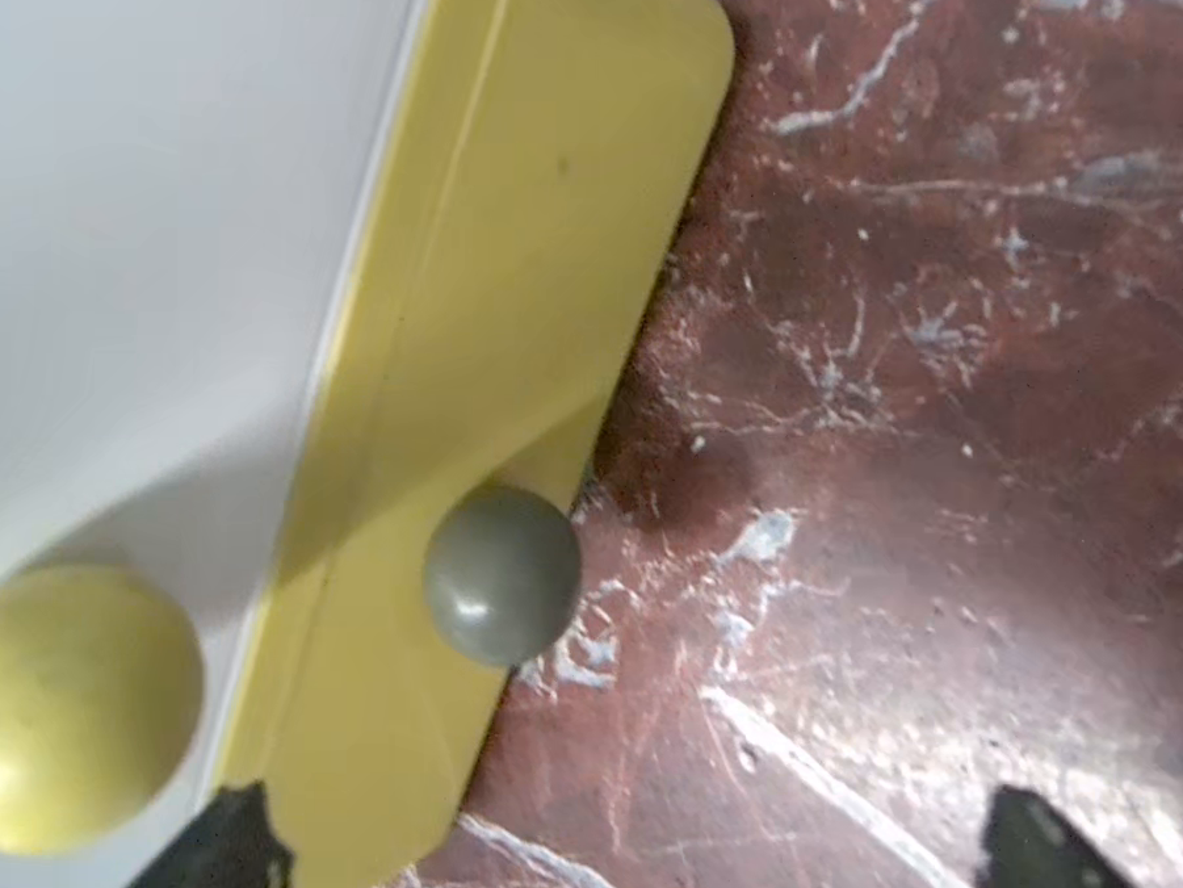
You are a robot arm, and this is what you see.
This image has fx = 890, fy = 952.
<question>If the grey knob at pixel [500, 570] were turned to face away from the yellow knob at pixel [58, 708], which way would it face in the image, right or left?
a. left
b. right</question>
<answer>b.</answer>
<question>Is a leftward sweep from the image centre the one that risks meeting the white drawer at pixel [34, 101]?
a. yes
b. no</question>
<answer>a.</answer>
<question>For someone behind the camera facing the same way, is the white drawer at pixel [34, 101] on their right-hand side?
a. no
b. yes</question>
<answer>a.</answer>
